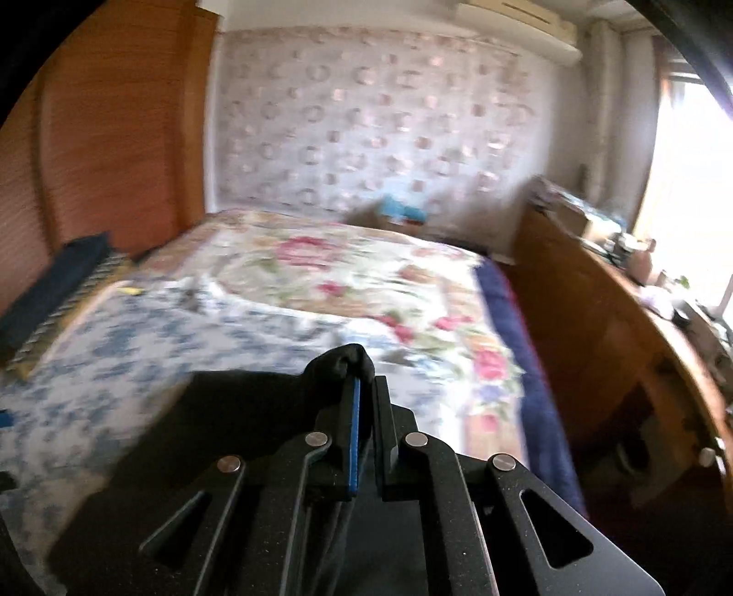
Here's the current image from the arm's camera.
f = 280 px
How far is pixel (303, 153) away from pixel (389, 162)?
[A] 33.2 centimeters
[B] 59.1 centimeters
[B] 59.1 centimeters
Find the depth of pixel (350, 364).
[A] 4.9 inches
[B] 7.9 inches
[A] 4.9 inches
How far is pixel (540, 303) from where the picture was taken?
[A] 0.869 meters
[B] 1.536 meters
[B] 1.536 meters
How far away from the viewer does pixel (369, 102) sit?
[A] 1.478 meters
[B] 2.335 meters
[A] 1.478 meters
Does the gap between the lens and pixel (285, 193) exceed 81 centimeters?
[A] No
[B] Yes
[B] Yes
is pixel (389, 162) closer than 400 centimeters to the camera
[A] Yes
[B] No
[A] Yes
